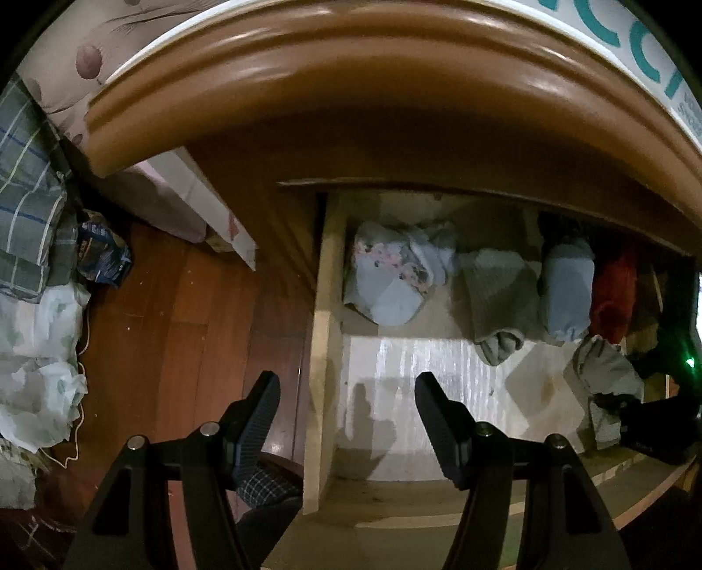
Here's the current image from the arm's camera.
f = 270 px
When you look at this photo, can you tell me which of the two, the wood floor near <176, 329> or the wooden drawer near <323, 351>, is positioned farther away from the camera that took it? The wood floor sits farther back.
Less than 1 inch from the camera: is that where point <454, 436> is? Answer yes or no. no
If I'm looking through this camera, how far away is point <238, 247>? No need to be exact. Depth: 22 centimetres.
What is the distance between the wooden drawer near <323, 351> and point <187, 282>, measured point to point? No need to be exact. Close to 56 centimetres.
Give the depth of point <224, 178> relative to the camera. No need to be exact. Approximately 10 centimetres.
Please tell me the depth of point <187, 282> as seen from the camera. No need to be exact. About 57 centimetres from the camera.
